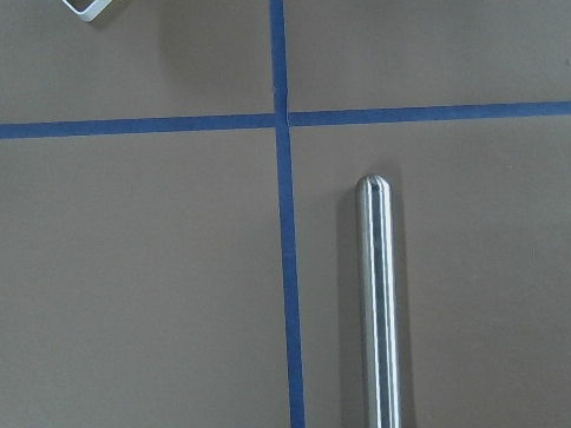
true distance the steel rod at (374, 328) to the point at (197, 288) (inches): 4.8
the point at (197, 288) depth estimate (inches): 14.7
the steel rod at (374, 328) depth value (inches): 14.4
